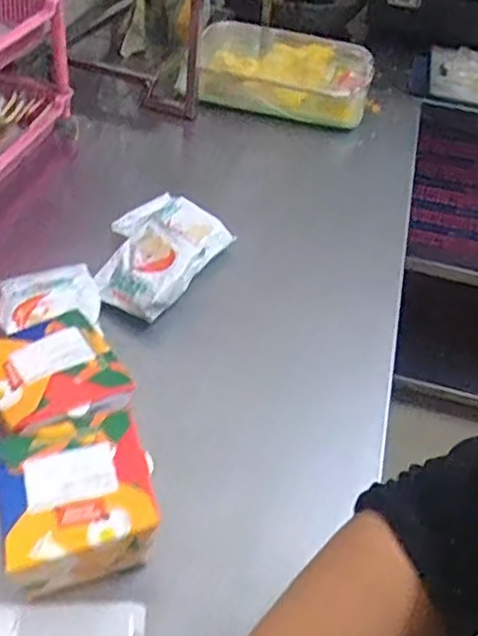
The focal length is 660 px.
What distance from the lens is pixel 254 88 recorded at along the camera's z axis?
3.168 ft

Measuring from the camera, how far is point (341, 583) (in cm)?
33.0

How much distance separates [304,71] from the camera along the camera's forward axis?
1012 mm

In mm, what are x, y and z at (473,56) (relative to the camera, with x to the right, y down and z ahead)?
(418, -466, 1150)

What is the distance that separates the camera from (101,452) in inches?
18.73

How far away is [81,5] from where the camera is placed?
1147 mm

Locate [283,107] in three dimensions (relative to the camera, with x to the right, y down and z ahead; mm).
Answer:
(68, -322, 990)

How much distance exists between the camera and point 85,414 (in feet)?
1.680

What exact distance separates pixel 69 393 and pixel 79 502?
9.4 cm

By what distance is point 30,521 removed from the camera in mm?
443

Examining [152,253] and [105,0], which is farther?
[105,0]

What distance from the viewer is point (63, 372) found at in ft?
1.729

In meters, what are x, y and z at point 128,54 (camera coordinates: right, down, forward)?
(-0.188, -0.448, 1.098)

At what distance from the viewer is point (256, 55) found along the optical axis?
1043 mm

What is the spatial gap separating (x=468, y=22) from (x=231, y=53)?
1.709 ft

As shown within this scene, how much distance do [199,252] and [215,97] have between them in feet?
1.339

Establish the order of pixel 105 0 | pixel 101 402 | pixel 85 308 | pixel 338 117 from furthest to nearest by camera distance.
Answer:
pixel 105 0 → pixel 338 117 → pixel 85 308 → pixel 101 402

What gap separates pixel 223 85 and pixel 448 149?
489 millimetres

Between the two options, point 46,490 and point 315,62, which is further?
point 315,62

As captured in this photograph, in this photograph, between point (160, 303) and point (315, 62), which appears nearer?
point (160, 303)

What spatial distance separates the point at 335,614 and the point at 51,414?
10.68 inches

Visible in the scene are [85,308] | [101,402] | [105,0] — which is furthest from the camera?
[105,0]

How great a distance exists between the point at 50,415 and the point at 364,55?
0.776 metres
